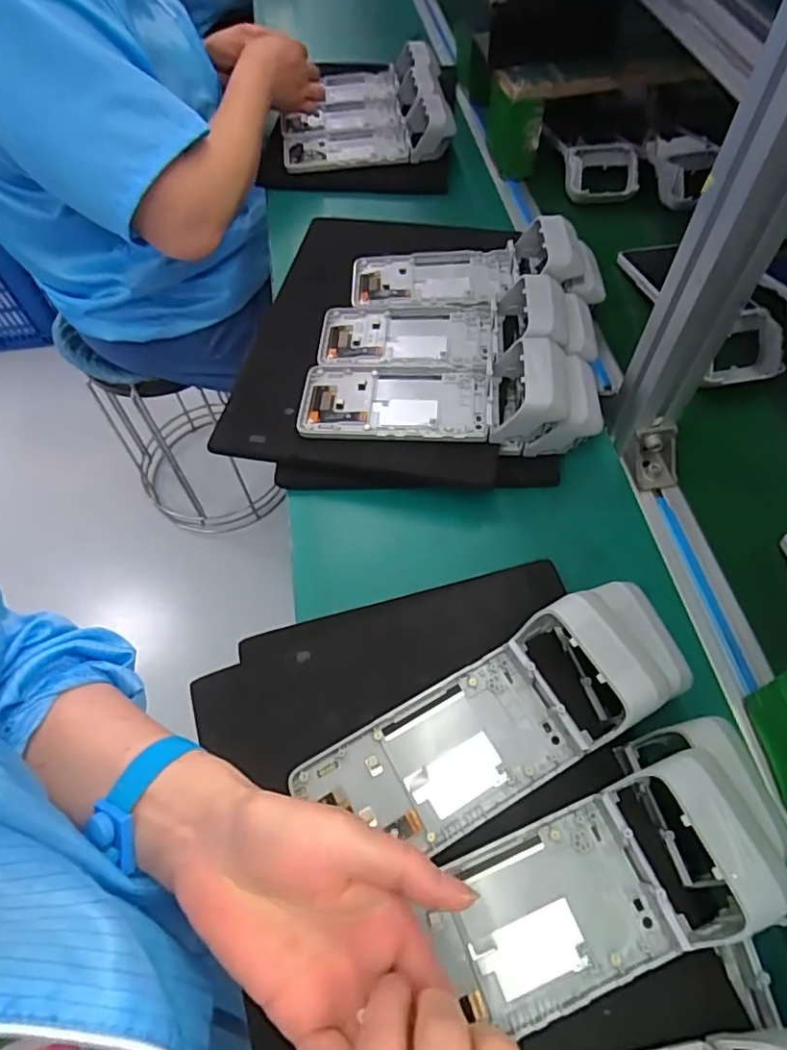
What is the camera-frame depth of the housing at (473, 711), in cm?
35.5
